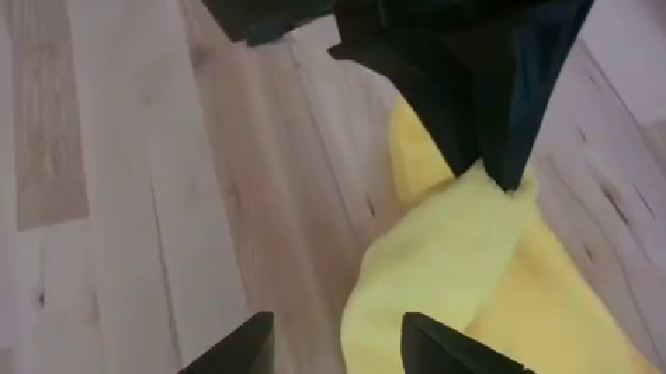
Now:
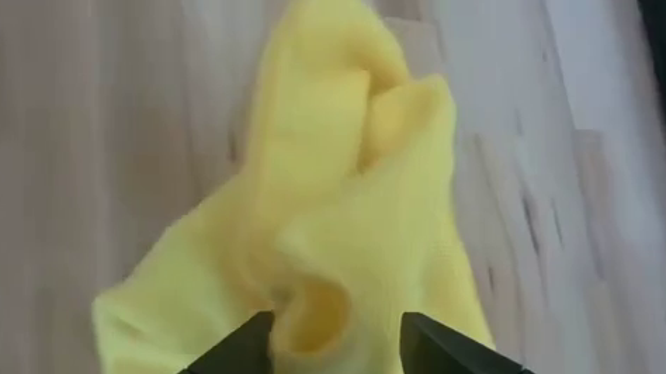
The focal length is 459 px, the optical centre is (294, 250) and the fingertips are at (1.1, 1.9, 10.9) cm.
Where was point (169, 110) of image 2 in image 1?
[332, 205]
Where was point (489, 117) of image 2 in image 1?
[554, 138]
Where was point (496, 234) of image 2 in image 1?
[584, 220]
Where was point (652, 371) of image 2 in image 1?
out of view
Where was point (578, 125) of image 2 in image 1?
[641, 120]
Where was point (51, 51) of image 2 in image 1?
[261, 183]
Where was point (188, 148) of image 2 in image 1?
[348, 223]
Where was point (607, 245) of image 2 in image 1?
out of view
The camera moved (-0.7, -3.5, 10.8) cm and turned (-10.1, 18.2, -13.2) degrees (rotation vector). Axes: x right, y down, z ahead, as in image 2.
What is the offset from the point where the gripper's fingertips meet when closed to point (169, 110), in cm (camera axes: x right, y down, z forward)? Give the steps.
In image 1: (332, 205)
Lens distortion: small
Corrected for the turn = (332, 205) rotated by (10.1, -18.2, 13.2) degrees = (204, 112)
Shift in x = 204 - 169 = 35 px
Pixels from centre = 204 - 294 = -90 px
Depth = (focal length × move right - pixels from centre × move ahead) / shift = (459 × (-0.7) - (-90) × 10.8) / 35 = (-321.3 - (-972)) / 35 = 650.7 / 35 = 18.6 cm
Right of the camera = (x - centre x) × depth / focal length = (169 - 294) × 18.6 / 459 = -5.1 cm
Down from the camera = (y - centre y) × depth / focal length = (110 - 250) × 18.6 / 459 = -5.7 cm
Offset = (right, down, depth) - fingertips = (-5.1, -5.7, 18.6) - (1.1, 1.9, 10.9) = (-6.2, -7.6, 7.7) cm
Is that point where the fingertips would close? no
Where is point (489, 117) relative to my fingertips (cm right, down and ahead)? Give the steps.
In image 1: (554, 138)
Lens distortion: small
Corrected for the turn = (554, 138) rotated by (10.1, -18.2, 13.2) degrees = (419, 111)
Shift in x = 419 - 489 = -70 px
Pixels from centre = 419 - 294 = 125 px
Depth = (focal length × move right - pixels from centre × move ahead) / shift = (459 × (-0.7) - 125 × 10.8) / (-70) = (-321.3 - 1350) / (-70) = -1671.3 / (-70) = 23.9 cm
Right of the camera = (x - centre x) × depth / focal length = (489 - 294) × 23.9 / 459 = 10.2 cm
Down from the camera = (y - centre y) × depth / focal length = (117 - 250) × 23.9 / 459 = -6.9 cm
Offset = (right, down, depth) - fingertips = (10.2, -6.9, 23.9) - (1.1, 1.9, 10.9) = (9.1, -8.8, 13.0) cm
Is that point where the fingertips would close? no
